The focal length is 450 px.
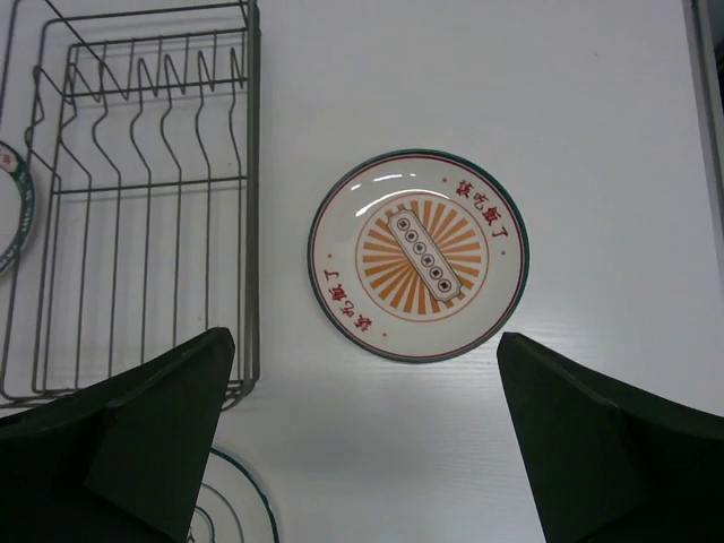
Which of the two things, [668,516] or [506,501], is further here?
[506,501]

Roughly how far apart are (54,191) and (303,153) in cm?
26.0

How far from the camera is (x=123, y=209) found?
446 millimetres

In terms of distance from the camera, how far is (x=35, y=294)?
434mm

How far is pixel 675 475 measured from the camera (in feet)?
0.209

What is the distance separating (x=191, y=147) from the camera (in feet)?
1.491

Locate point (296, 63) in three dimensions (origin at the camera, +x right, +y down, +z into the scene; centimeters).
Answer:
(-7.7, -22.5, 46.6)

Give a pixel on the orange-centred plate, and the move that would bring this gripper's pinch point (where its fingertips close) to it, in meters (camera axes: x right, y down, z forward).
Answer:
(417, 255), offset (0.047, -0.042, 0.268)

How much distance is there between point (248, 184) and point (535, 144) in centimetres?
28.0

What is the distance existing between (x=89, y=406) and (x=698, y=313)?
46.5 cm

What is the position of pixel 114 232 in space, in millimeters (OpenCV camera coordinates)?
(-255, -44, 441)

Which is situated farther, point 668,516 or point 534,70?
point 534,70

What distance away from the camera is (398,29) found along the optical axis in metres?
0.469

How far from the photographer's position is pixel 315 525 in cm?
37.7

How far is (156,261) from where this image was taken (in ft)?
1.419

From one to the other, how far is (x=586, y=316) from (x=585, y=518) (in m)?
0.343

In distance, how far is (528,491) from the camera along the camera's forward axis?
1.223 ft

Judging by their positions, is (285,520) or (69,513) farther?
(285,520)
